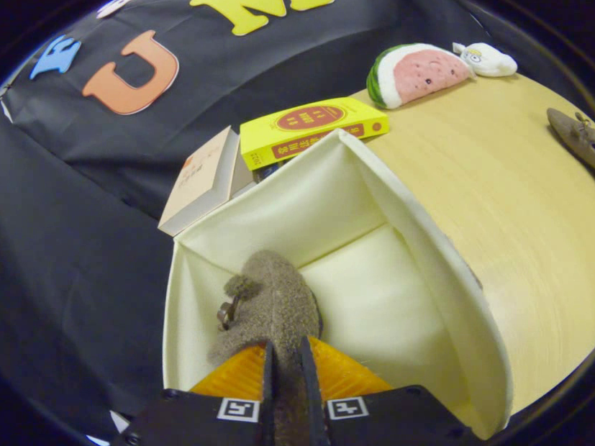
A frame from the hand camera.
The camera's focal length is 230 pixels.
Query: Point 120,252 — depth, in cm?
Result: Around 61.9 centimeters
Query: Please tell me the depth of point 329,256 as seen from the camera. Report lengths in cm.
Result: Around 26.9 centimeters
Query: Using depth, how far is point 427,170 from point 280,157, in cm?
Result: Around 23.5 centimeters
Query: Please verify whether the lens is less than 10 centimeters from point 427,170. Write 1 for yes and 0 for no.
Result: 0
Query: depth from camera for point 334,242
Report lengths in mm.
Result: Around 250 millimeters
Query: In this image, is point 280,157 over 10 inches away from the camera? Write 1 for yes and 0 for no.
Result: 1
